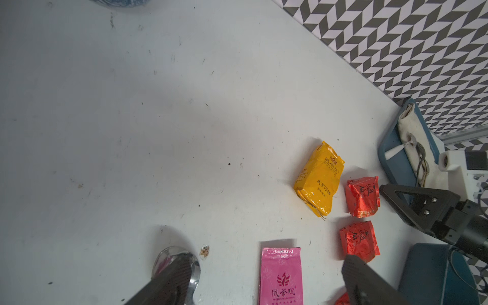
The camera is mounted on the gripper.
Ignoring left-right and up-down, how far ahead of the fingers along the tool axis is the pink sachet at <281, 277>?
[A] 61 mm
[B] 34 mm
A
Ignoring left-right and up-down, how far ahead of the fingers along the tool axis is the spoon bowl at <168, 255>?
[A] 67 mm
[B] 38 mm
B
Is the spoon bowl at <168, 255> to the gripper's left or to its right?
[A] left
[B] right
A
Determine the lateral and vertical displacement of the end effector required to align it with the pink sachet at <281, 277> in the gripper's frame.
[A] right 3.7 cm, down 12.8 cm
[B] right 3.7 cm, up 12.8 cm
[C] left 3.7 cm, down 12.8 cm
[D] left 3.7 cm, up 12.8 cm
A
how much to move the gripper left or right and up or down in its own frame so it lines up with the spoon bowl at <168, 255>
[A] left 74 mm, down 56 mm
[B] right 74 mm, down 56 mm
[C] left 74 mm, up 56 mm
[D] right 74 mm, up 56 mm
A
